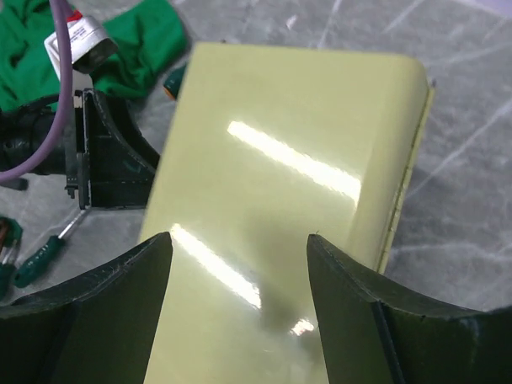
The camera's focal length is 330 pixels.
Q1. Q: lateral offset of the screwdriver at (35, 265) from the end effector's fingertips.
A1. 28.3 cm to the left.

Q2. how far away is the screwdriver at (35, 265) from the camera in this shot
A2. About 44.2 cm.

